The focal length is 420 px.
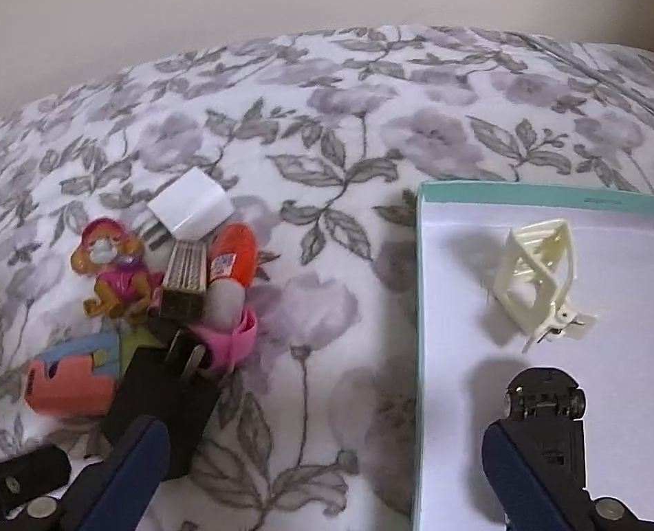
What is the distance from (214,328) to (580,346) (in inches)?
7.02

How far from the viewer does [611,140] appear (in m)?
0.27

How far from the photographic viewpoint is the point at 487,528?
0.14 meters

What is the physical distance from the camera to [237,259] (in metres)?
0.22

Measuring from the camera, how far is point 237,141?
1.029 feet

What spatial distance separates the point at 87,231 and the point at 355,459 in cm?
21.1

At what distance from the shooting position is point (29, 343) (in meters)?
0.24

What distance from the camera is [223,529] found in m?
0.16

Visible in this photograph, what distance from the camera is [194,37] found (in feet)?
1.45

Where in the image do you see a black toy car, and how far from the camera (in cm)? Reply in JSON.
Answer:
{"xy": [545, 401], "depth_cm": 14.8}

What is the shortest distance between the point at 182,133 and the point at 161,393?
24.3 centimetres

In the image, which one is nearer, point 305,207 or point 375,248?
point 375,248

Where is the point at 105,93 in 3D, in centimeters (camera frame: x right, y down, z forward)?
(-26.1, -21.1, 42.7)

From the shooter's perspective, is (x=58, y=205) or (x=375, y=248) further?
(x=58, y=205)

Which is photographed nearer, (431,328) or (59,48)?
(431,328)

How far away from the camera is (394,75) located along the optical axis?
0.34 meters

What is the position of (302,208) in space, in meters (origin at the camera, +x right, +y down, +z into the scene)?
(-0.015, -0.036, 0.264)

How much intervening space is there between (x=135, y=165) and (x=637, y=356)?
374 millimetres
